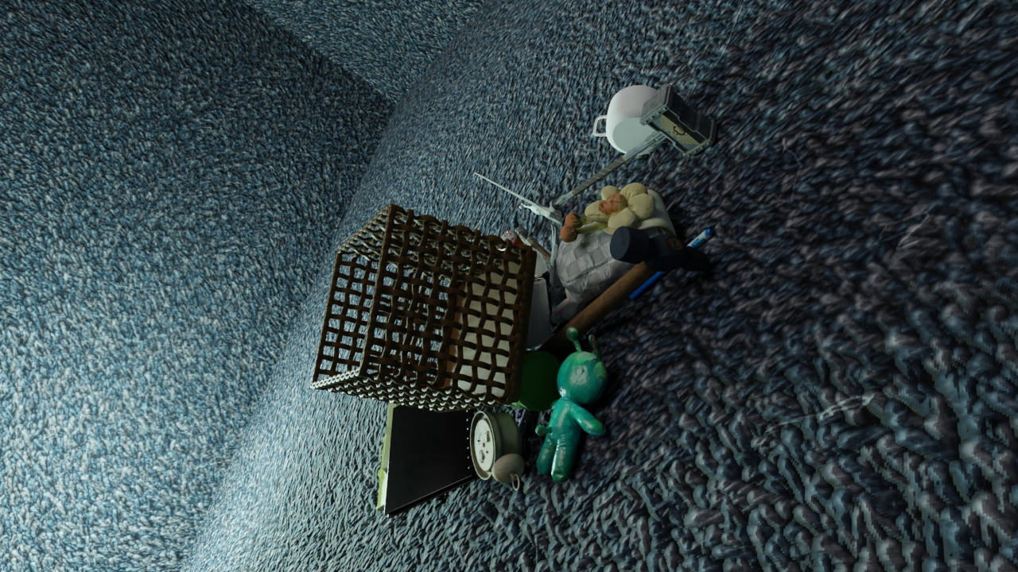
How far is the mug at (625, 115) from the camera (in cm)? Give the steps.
Opposite edges: (625, 87), (625, 153)
True span ~ 10.4 cm
Span in the image = 153 - 87 = 66 px
Focal length ~ 730 px
Depth = focal length * true span / span in the image = 730 * 10.4 / 66 = 115.0 cm
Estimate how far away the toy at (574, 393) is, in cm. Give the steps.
Opposite edges: (595, 340), (552, 479)
True span ~ 18.3 cm
Span in the image = sqrt((595 - 552)**2 + (479 - 340)**2) = 145 px
Depth = focal length * true span / span in the image = 730 * 18.3 / 145 = 92.1 cm
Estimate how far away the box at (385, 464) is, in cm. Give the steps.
Opposite edges: (392, 403), (379, 510)
True span ~ 20.2 cm
Span in the image = sqrt((392 - 379)**2 + (510 - 403)**2) = 108 px
Depth = focal length * true span / span in the image = 730 * 20.2 / 108 = 136.5 cm
